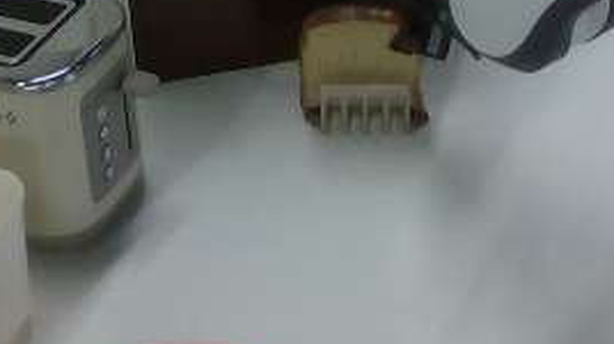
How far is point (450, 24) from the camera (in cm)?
113.2
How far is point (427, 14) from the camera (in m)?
1.146
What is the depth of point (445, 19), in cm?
113.3
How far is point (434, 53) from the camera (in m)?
1.135
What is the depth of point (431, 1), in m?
1.142
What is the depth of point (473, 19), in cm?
92.5
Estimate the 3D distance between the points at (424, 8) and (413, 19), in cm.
2.1
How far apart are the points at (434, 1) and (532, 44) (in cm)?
23.5
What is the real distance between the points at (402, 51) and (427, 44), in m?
0.089
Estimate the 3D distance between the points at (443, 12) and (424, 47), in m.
0.031
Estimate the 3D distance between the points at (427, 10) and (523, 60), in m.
0.235
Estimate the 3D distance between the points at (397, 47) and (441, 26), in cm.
10.2
